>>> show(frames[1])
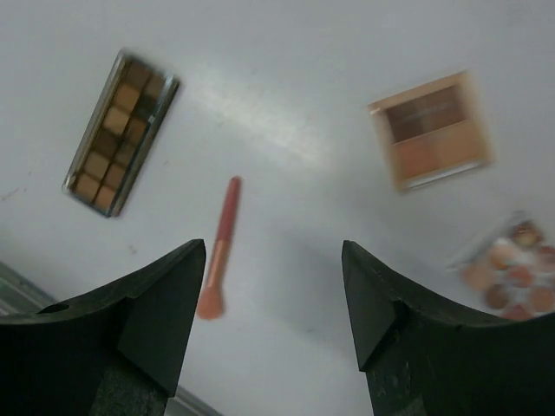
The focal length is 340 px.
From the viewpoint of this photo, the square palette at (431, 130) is 0.245 m away.
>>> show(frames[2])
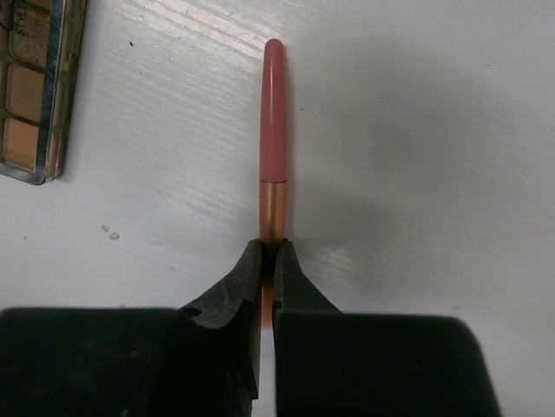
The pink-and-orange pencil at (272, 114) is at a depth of 0.129 m.
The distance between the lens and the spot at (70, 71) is 0.126 m.
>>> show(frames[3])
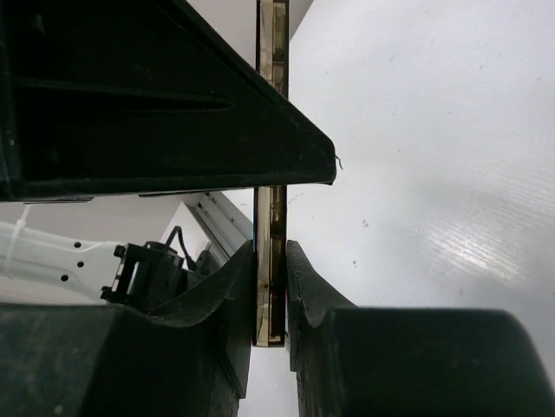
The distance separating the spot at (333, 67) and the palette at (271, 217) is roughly 0.437 m.
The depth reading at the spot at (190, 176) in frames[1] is 0.276 m.
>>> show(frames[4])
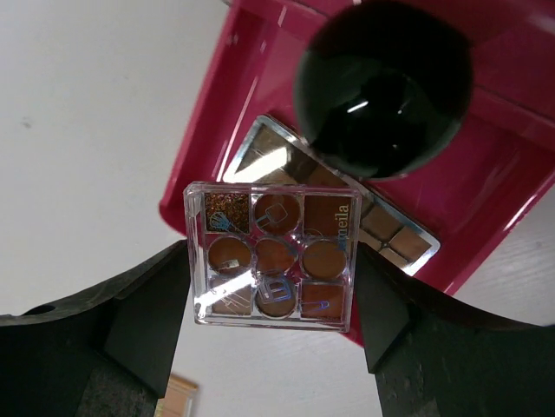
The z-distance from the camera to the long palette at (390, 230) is 0.205 m.
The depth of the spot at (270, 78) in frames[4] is 0.206 m.
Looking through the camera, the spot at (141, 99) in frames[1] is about 0.271 m away.
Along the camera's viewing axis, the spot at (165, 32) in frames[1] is 0.269 m out.
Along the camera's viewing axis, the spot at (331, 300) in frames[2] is 0.161 m out.
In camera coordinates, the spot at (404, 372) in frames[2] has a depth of 0.030 m.
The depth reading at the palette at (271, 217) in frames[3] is 0.124 m.
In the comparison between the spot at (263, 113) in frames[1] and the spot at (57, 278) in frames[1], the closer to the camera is the spot at (263, 113) in frames[1].
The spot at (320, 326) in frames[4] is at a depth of 0.160 m.
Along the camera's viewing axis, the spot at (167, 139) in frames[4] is 0.246 m out.
